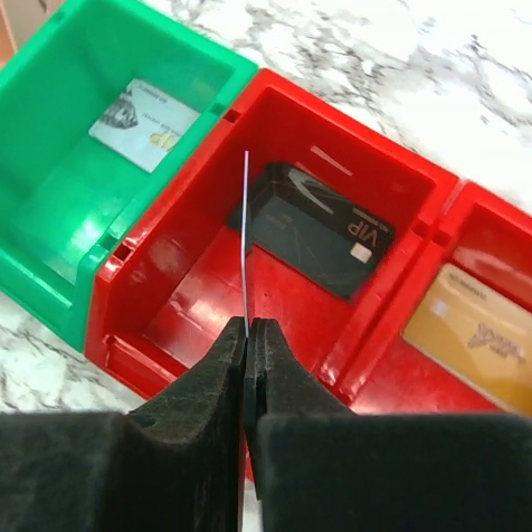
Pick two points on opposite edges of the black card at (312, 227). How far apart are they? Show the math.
Real size ≈ 5.4 cm
Edges: (290, 265), (334, 192)
Size in the image = √((334 - 290)² + (265 - 192)²) = 85 px
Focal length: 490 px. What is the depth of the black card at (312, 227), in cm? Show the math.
Depth = focal length × real size / size in the image = 490 × 5.4 / 85 = 31.1 cm
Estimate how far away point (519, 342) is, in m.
0.281
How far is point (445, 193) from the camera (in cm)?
23.1
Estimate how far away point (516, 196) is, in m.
0.317
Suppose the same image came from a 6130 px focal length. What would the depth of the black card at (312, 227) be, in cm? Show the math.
Depth = focal length × real size / size in the image = 6130 × 5.4 / 85 = 389.4 cm
